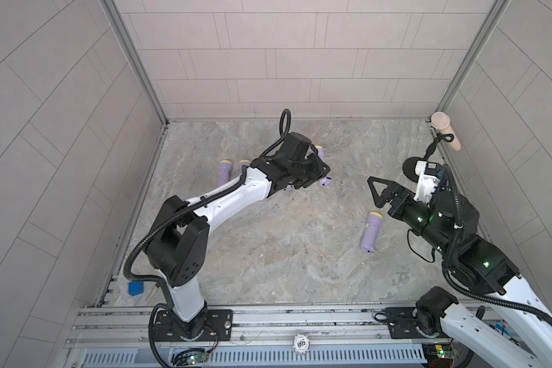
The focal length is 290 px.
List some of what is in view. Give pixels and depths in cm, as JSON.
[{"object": "beige microphone on stand", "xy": [440, 120], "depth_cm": 82.3}]
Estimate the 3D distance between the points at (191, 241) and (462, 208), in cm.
43.4
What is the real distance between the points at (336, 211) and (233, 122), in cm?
56.0
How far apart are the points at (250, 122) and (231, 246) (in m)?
0.517
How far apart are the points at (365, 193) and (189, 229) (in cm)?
69.1
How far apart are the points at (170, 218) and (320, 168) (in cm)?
40.6
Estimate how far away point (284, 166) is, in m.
0.663
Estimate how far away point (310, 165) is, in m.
0.755
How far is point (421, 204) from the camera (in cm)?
59.7
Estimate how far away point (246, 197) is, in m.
0.555
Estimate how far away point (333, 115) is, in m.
1.233
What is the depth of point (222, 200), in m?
0.511
